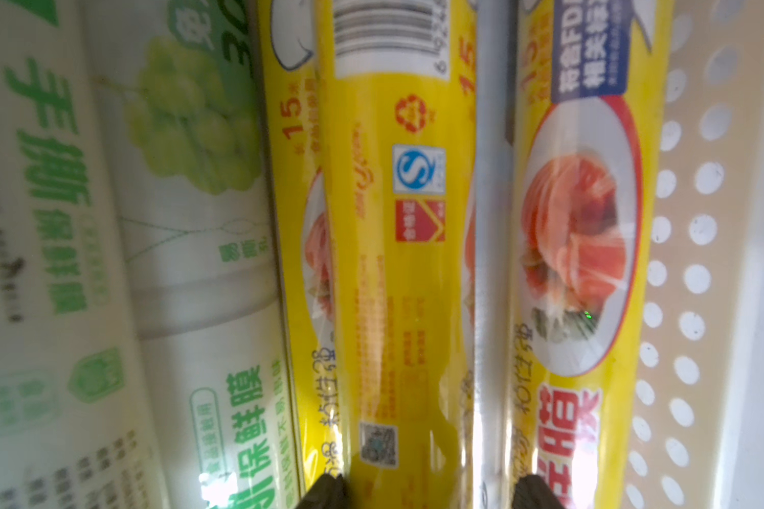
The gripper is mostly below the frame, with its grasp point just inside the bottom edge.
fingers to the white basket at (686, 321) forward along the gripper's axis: 1.6 inches
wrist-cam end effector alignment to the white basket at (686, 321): right 3.5 inches, up 1.1 inches
